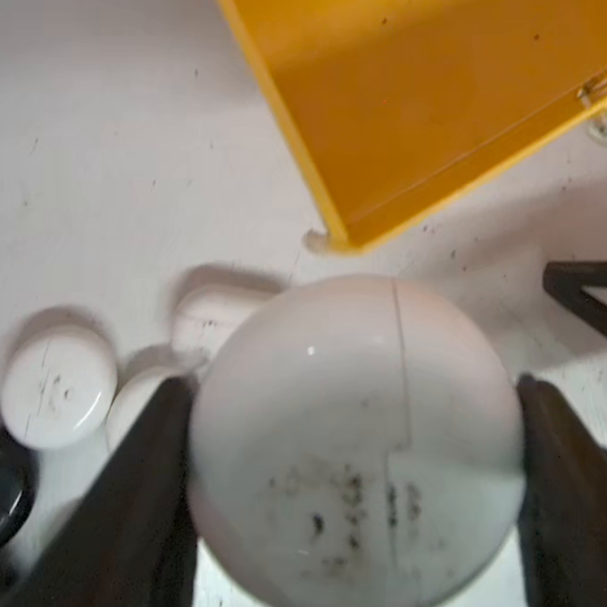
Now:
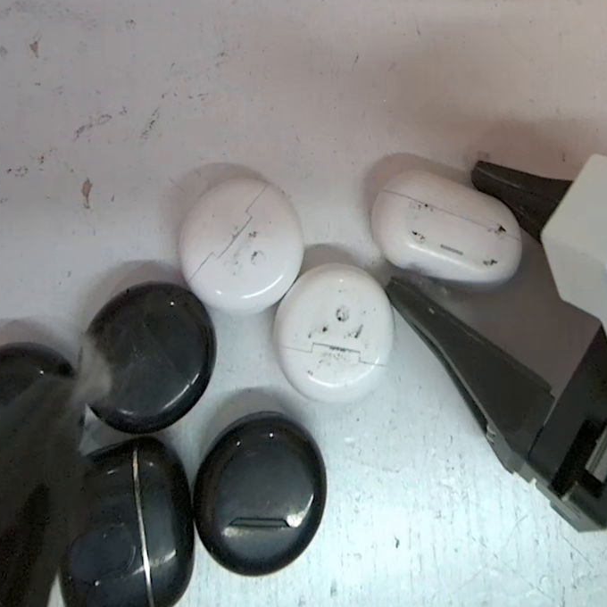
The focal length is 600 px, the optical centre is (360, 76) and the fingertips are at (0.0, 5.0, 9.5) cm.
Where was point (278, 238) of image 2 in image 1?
[84, 374]
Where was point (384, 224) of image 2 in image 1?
[177, 343]
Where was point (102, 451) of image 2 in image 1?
out of view
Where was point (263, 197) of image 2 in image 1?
[67, 338]
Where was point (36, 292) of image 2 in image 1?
out of view
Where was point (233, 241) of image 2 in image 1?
[44, 385]
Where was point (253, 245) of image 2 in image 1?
[63, 386]
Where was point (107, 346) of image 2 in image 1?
out of view
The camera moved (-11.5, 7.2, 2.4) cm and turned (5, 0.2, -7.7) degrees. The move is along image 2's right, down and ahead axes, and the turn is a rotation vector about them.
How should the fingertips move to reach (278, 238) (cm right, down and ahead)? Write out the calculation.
Same point in image 1: (84, 374)
Lens distortion: small
With the camera's turn undone = (84, 374) rotated by (-5, -0.2, 7.7) degrees = (26, 400)
Disparity in x = 26 - 278 = -252 px
Pixels from centre = 26 - 360 = -334 px
Depth = (focal length * move right - pixels from centre * move ahead) / disparity = (600 * (-11.5) - (-334) * 2.4) / (-252) = (-6900 - (-801.6)) / (-252) = -6098.4 / (-252) = 24.2 cm
Right of the camera ~ -3.3 cm
Down from the camera ~ 6.1 cm
From the fingertips = (right, down, depth) - fingertips = (-3.3, 6.1, 24.2) - (0.0, 5.0, 9.5) = (-3.3, 1.1, 14.7) cm
Would the fingertips close on that exact spot? no
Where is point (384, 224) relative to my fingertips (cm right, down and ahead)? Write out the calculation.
Same point in image 1: (177, 343)
Lens distortion: small
With the camera's turn undone = (177, 343) rotated by (-5, -0.2, 7.7) degrees = (128, 380)
Disparity in x = 128 - 384 = -256 px
Pixels from centre = 128 - 360 = -232 px
Depth = (focal length * move right - pixels from centre * move ahead) / disparity = (600 * (-11.5) - (-232) * 2.4) / (-256) = (-6900 - (-556.8)) / (-256) = -6343.2 / (-256) = 24.8 cm
Right of the camera ~ 1.0 cm
Down from the camera ~ 5.7 cm
From the fingertips = (right, down, depth) - fingertips = (1.0, 5.7, 24.8) - (0.0, 5.0, 9.5) = (1.0, 0.7, 15.3) cm
Would the fingertips close on that exact spot? no
